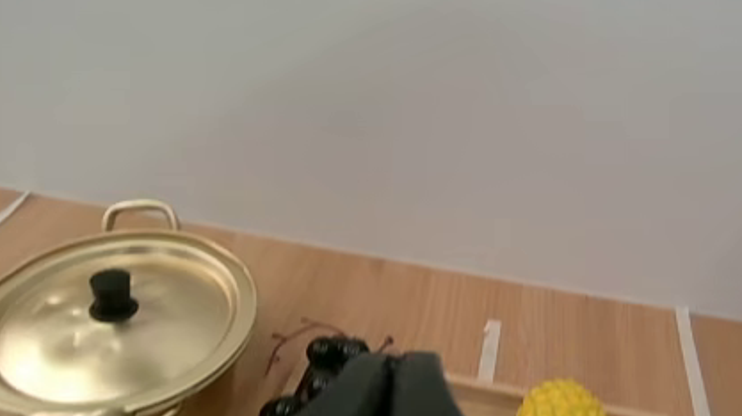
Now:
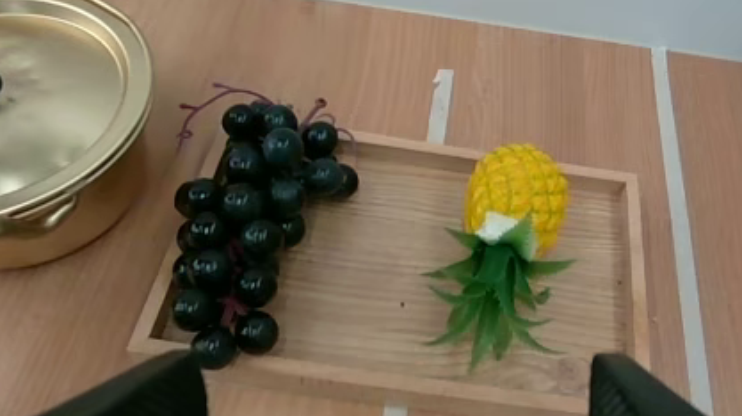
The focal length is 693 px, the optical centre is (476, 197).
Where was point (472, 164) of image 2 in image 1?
[519, 400]
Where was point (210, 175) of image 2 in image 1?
[291, 394]
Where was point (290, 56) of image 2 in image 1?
[361, 303]
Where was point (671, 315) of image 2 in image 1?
out of view
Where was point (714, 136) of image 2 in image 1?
[738, 387]
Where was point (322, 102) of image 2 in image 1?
[390, 340]
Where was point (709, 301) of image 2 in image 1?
out of view
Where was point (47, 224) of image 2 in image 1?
out of view
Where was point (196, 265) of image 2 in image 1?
out of view
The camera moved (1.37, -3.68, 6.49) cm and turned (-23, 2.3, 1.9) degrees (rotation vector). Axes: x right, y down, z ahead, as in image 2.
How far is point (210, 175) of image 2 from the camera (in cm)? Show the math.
Same point in image 1: (291, 394)
Lens distortion: small
Corrected for the turn = (291, 394) rotated by (23, -2.3, -1.9) degrees = (269, 117)
Disparity in x = 269 - 210 = 59 px
Pixels from centre = 269 - 476 = -207 px
Depth = (focal length · move right - pixels from centre · move ahead) / disparity = (693 · 1.37 - (-207) · 6.49) / 59 = (949.41 - (-1343.43)) / 59 = 2292.84 / 59 = 38.9 cm
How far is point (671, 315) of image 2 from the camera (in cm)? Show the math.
Same point in image 1: out of view, so can't triangulate
Depth by eye ≈ 40.4 cm
